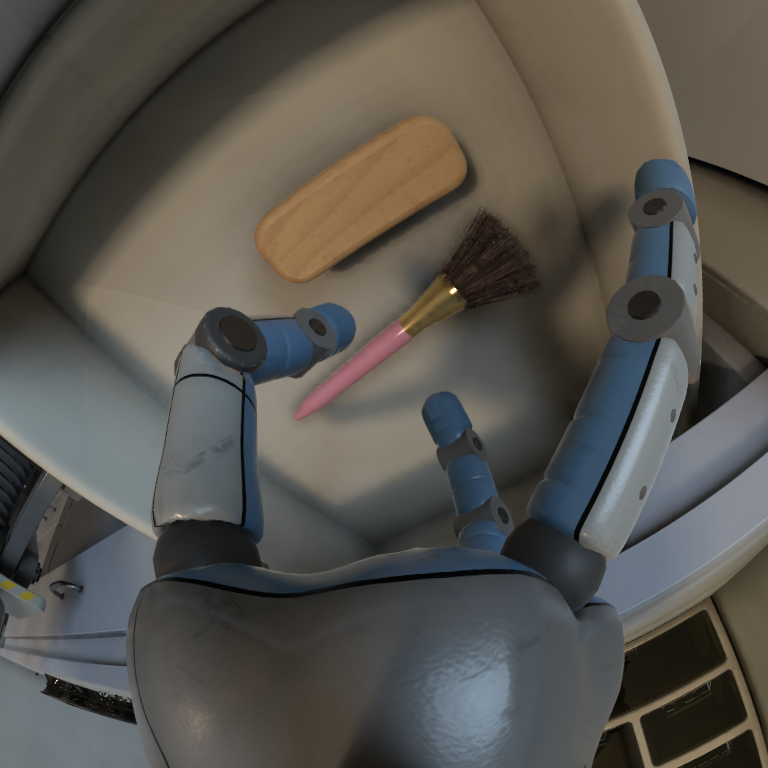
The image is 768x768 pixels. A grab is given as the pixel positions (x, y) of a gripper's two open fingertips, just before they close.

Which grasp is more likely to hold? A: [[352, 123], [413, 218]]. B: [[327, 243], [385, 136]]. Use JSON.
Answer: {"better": "A", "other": "too_narrow"}

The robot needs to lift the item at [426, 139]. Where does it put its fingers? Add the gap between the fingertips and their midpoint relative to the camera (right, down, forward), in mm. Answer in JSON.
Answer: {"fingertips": [[318, 141], [389, 237]], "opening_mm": 58, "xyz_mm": [-13, -89, 160]}

